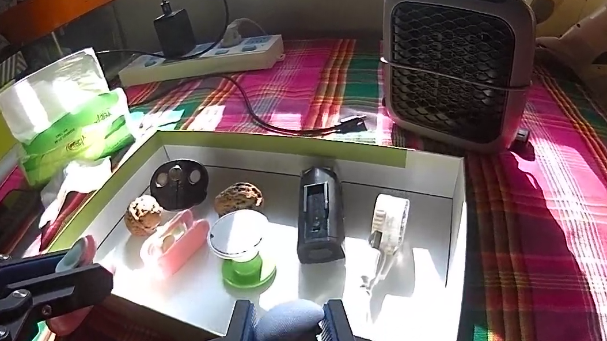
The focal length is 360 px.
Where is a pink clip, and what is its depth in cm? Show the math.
Pixel: (173, 242)
Edges: (149, 266), (200, 219)
Size in the image = sqrt((200 - 149)^2 + (266 - 219)^2) = 69 px
Actual size: about 4.4 cm
Depth = focal length * actual size / size in the image = 360 * 4.4 / 69 = 23.0 cm
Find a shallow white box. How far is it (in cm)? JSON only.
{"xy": [410, 314], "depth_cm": 17.2}
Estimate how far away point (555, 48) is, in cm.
32.9
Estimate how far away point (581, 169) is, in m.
0.22
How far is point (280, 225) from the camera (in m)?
0.23
